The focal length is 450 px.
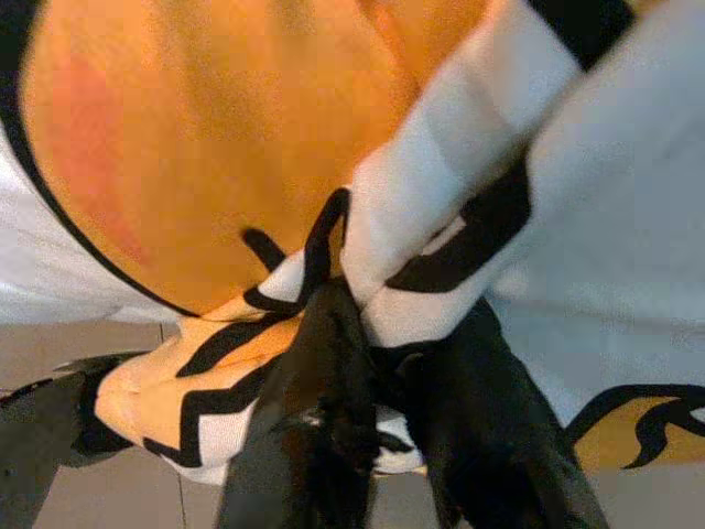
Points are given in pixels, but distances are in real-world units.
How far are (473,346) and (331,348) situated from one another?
2.1 centimetres

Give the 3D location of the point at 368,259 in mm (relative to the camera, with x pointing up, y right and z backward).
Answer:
(0, 3, -74)

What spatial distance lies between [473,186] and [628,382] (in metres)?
0.079

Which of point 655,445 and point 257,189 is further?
point 655,445

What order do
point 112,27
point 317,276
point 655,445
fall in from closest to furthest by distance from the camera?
point 112,27, point 317,276, point 655,445

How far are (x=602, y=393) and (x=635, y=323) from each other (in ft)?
0.080

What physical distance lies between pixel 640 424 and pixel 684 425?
1.2 cm

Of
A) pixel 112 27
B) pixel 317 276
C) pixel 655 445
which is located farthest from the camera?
pixel 655 445

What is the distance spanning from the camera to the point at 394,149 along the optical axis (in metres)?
0.069

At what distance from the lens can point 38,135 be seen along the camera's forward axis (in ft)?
0.263

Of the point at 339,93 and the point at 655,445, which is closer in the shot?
the point at 339,93

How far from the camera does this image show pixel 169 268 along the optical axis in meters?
0.101

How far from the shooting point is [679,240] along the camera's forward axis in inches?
3.22

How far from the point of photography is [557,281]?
0.087 m

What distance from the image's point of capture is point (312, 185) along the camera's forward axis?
3.44 inches

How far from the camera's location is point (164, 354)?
0.131 metres

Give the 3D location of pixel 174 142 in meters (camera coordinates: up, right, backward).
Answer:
(0.022, -0.033, -0.083)

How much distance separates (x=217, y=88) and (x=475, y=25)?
0.043 m

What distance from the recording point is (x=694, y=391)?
108mm

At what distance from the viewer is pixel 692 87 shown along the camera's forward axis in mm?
61

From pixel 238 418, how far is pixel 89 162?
0.214 ft

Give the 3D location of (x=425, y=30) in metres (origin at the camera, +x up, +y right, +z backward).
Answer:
(0.035, 0.011, -0.068)
